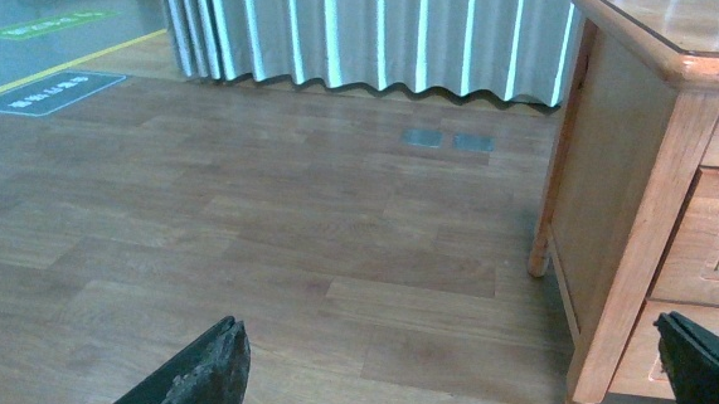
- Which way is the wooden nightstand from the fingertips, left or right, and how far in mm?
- Probably 242mm to the right.
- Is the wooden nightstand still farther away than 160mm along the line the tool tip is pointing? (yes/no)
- Yes
